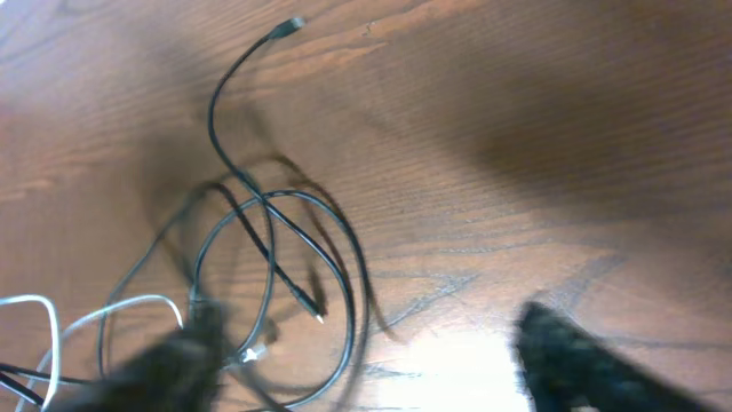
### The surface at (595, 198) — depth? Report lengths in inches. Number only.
8.4

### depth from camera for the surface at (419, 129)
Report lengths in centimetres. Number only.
26.5

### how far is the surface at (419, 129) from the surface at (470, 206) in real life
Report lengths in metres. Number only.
0.066

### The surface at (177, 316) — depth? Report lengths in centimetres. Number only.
34.1

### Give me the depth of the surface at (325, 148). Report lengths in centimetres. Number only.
29.6

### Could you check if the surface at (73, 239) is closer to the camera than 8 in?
No.

